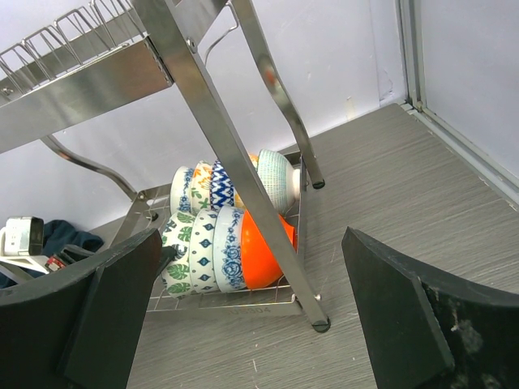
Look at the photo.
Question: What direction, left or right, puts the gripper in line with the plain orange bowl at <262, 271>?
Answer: Right.

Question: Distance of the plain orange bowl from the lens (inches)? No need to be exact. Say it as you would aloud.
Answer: Fifteen inches.

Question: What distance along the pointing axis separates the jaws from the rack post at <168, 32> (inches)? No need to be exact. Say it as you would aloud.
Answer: Four inches.

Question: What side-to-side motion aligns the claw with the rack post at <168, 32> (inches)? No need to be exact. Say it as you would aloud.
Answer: Two inches left.

